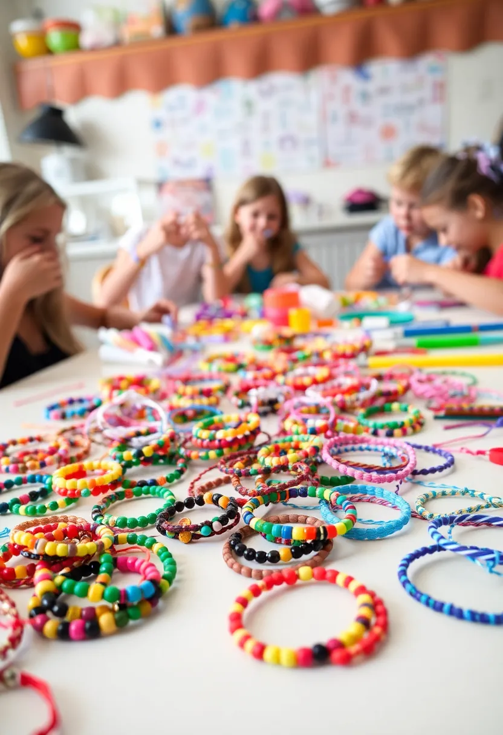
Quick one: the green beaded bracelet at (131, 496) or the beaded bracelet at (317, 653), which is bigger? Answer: The beaded bracelet is physically larger.
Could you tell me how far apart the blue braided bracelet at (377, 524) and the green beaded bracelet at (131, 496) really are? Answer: About 7 in, straight-line.
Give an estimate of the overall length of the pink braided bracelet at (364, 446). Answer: It's 3 in long.
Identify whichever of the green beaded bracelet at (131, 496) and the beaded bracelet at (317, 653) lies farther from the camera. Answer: The green beaded bracelet is deeper.
